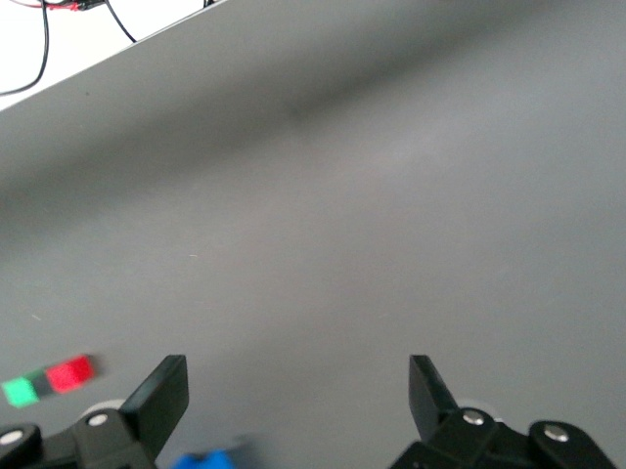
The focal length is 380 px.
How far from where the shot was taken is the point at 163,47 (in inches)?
20.65

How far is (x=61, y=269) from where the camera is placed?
556 millimetres

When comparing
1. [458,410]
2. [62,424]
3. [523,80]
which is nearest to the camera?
[458,410]

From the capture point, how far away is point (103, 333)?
557 millimetres

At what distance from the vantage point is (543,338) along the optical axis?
538mm

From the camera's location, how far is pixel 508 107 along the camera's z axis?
0.522 m

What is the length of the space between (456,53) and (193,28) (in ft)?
1.202

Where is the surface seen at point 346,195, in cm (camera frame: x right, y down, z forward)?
(4.4, -5.7, 53.5)

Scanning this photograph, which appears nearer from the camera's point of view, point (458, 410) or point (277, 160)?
point (458, 410)

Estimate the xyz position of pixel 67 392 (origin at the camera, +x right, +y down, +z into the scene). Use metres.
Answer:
(-0.373, 0.236, 0.565)

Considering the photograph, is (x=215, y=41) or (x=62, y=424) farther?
(x=62, y=424)

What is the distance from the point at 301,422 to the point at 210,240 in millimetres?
297

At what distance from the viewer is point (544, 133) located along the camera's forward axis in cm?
52.3

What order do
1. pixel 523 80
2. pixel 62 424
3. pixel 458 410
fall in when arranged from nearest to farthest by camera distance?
pixel 458 410 < pixel 523 80 < pixel 62 424

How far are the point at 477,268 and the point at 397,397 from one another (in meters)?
0.219

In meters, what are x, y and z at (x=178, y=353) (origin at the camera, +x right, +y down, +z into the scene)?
(-0.201, 0.172, 0.553)

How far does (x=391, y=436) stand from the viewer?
1.808ft

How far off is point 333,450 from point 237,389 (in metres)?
0.168

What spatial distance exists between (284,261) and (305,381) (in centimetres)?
17.9

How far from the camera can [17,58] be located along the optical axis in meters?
0.578

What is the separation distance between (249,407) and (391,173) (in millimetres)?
398

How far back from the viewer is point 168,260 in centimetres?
54.6
